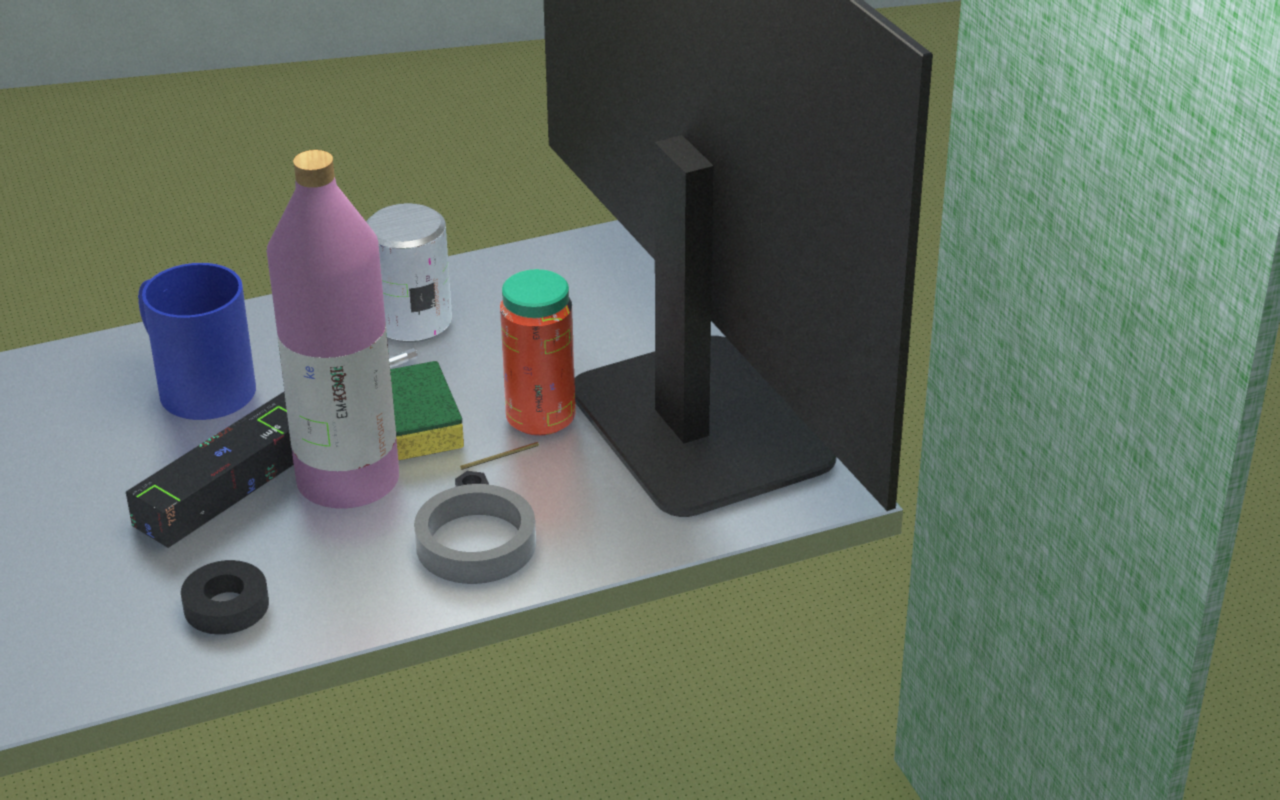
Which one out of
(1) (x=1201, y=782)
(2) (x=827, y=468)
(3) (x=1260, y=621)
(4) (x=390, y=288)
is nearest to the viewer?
(2) (x=827, y=468)

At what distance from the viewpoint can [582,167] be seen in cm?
200.0

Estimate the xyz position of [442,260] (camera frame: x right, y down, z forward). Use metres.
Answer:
(-0.181, -0.128, 1.997)

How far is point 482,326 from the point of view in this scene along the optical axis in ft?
6.72

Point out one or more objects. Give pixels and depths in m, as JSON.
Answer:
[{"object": "monitor", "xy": [751, 232], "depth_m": 1.707}]

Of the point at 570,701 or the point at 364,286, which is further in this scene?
the point at 570,701

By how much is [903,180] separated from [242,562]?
63.4cm

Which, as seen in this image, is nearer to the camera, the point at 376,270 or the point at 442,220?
the point at 376,270

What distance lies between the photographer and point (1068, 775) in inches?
94.26

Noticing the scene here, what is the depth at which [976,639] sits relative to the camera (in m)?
2.54

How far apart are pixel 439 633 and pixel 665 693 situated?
1296 millimetres

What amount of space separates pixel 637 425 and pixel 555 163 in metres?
2.27

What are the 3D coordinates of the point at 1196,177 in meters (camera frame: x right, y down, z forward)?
(0.482, -0.193, 1.893)

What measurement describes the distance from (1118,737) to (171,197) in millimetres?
2346

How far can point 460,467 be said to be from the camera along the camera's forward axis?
1874mm

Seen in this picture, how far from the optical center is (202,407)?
6.319ft

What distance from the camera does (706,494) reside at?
1.83 meters

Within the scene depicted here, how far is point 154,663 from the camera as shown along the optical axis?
5.521 ft
